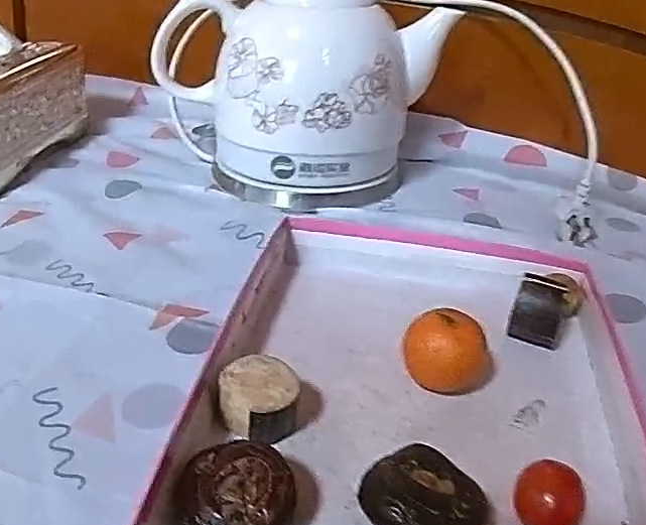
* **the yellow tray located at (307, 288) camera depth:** can't see any yellow tray
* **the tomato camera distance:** 20.6 cm
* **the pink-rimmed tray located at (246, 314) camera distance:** 30.5 cm
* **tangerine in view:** yes
